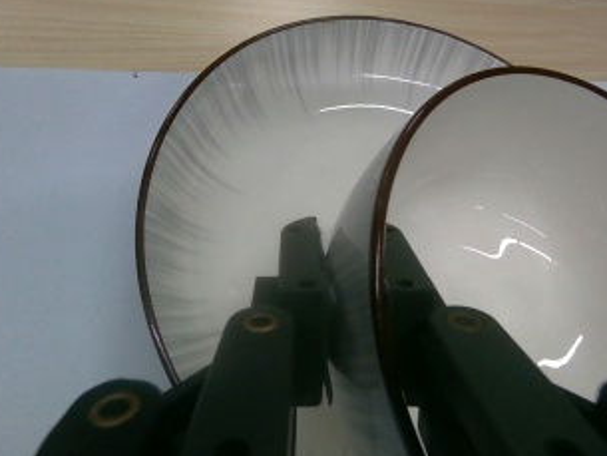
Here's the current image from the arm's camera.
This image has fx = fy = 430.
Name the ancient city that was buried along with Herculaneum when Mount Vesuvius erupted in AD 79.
The city was Pompeii.
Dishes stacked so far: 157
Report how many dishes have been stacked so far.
157 dishes
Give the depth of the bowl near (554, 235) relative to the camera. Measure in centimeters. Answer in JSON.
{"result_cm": 15.4}
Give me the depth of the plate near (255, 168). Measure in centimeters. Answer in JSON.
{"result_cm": 15.0}
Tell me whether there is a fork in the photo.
No, there isn't.
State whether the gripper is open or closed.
The gripper is closed on the rim of a bowl, with the bowl's wall between its fingers.
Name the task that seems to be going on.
Moving or stacking dishes
